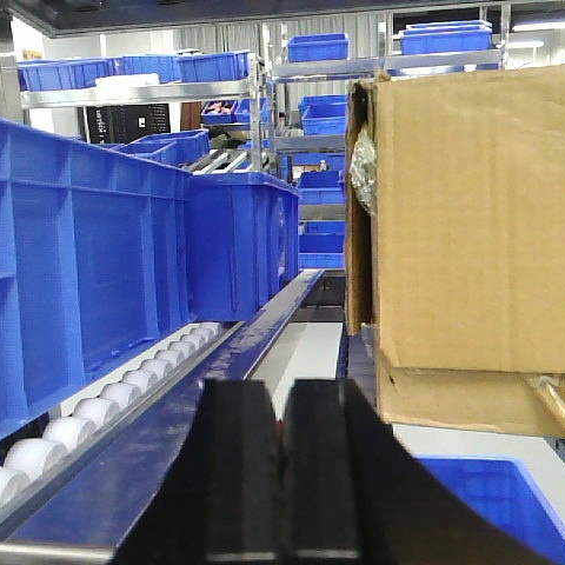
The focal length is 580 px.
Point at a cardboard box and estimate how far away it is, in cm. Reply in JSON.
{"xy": [507, 273], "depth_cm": 31.1}
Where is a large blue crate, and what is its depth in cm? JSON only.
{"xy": [497, 487], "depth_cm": 102.6}
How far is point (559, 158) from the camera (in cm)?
30.5
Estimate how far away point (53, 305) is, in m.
0.368
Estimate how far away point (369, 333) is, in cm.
34.3
